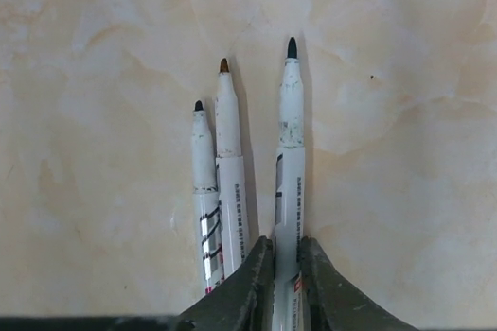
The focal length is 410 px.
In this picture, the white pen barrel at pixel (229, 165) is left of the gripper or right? Left
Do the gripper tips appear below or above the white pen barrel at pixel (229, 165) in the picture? Below
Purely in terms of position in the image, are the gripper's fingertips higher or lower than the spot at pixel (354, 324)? Higher
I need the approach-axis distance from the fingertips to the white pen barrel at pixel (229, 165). About 0.9 inches
